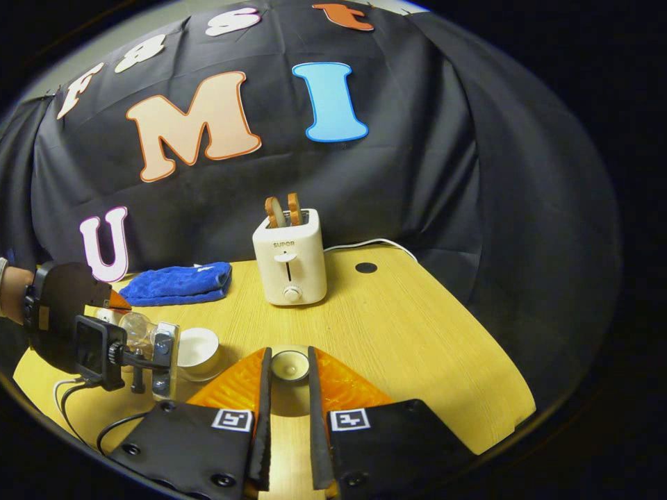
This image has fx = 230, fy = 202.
1. Which is nearer in depth, the folded blue cloth at (178, 283) or the toaster at (290, 257)?
The toaster.
2. Given 20 inches, is the yellow wooden counter at (416, 347) nearer the camera than that? (yes/no)
Yes.
3. How much farther away does pixel (160, 147) sit than pixel (290, 364)? A rough figure will do. Spell it out.
Twelve inches.
4. Which one is closer to the lens, pixel (424, 390) or pixel (374, 371), in this image?
Pixel (424, 390).
5. Check which of pixel (365, 177) and pixel (422, 276) is farther from the camera.
Pixel (365, 177).
